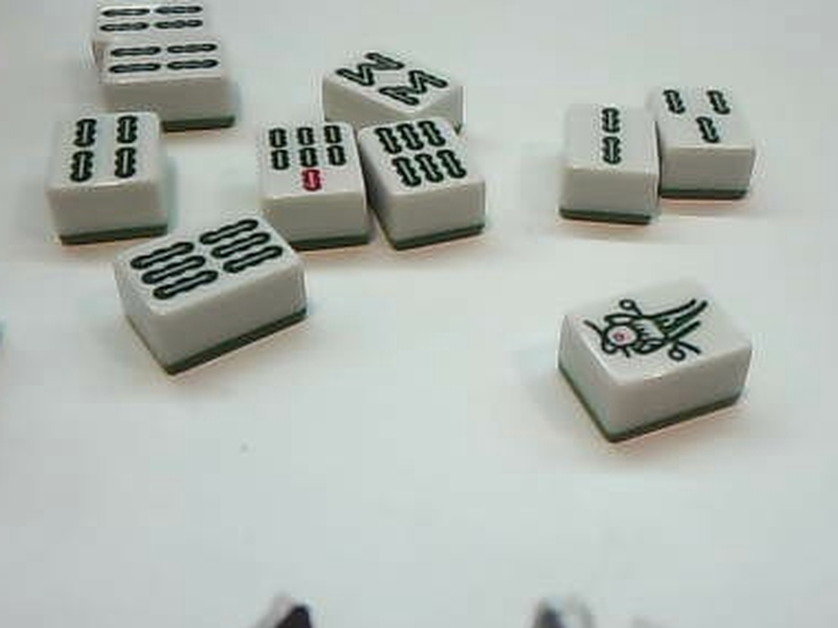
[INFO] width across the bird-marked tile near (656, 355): 0.048 metres.
